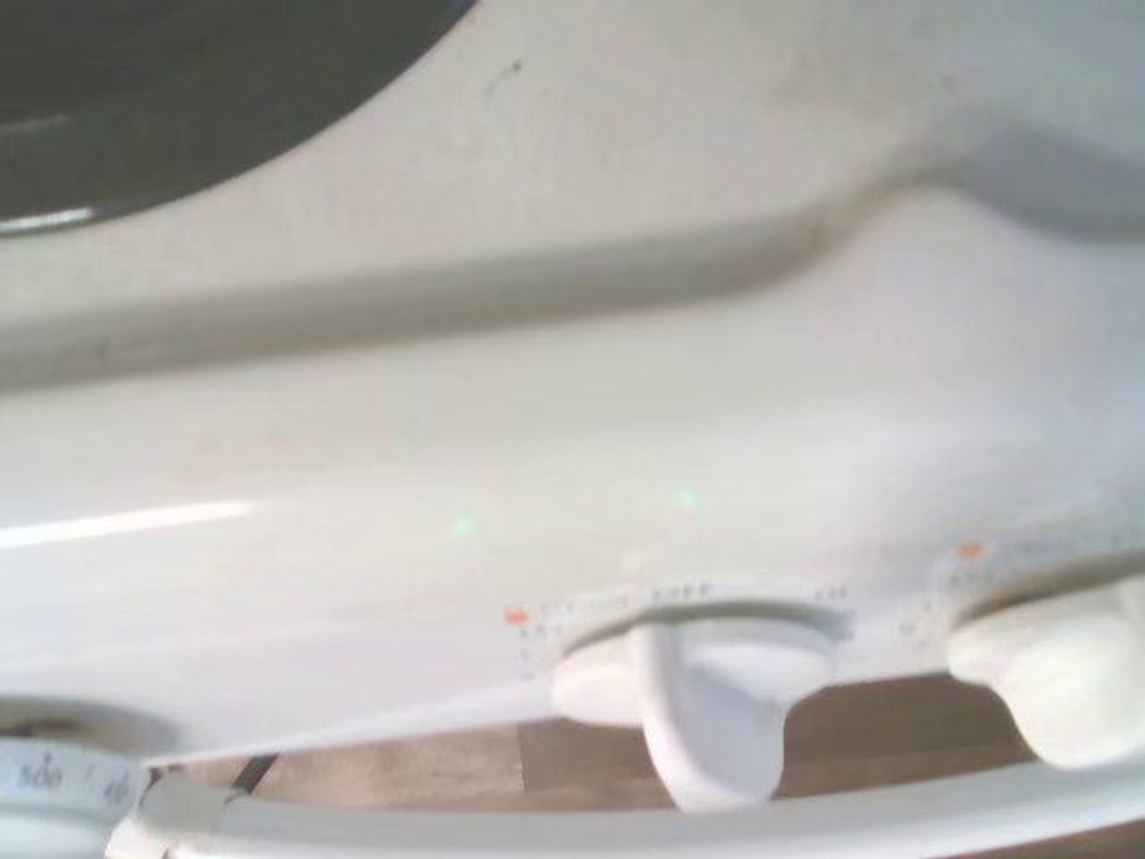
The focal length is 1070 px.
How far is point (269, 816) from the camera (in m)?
0.289
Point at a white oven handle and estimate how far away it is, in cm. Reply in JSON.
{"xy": [1027, 804], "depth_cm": 27.8}
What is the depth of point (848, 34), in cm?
14.4
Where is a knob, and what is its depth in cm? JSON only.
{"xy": [709, 688], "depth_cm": 17.4}
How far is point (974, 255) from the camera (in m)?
0.132
